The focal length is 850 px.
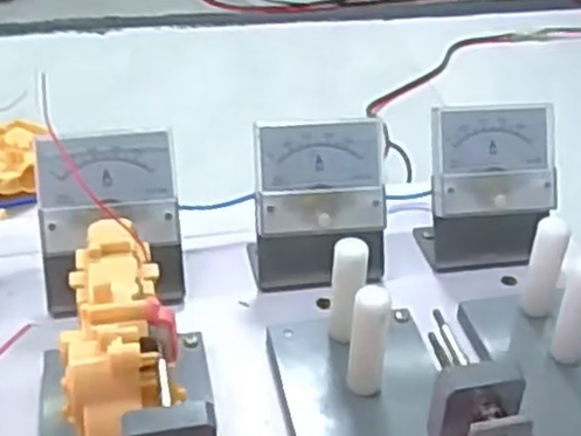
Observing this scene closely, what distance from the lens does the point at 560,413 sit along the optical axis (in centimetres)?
36.8

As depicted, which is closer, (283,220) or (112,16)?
(283,220)

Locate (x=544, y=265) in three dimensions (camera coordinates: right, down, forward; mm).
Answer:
(117, 22, 389)

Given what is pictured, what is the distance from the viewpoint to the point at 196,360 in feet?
1.239

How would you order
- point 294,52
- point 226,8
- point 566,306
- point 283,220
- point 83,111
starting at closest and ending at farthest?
point 566,306 < point 283,220 < point 83,111 < point 294,52 < point 226,8

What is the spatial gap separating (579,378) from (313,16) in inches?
23.29

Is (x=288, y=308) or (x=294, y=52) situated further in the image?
(x=294, y=52)

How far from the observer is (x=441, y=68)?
803mm

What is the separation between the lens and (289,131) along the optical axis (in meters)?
0.414

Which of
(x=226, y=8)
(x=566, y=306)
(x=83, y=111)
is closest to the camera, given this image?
(x=566, y=306)

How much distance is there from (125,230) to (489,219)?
201 mm

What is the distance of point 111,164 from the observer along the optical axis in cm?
39.8

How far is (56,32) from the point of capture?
0.840 m

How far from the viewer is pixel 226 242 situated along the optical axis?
1.457 feet

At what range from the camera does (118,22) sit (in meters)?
0.864

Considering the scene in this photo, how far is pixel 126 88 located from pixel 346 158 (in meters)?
0.380

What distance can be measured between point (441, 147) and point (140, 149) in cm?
15.0

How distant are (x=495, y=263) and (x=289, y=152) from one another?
12.6 cm

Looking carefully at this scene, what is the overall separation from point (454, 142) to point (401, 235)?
6.5 centimetres

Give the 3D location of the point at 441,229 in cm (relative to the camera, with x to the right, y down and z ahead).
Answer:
(7.9, 0.6, 44.0)

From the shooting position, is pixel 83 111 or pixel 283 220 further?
pixel 83 111

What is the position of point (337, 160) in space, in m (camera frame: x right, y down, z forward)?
(0.023, -0.028, 0.418)

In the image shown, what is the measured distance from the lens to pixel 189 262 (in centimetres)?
43.1
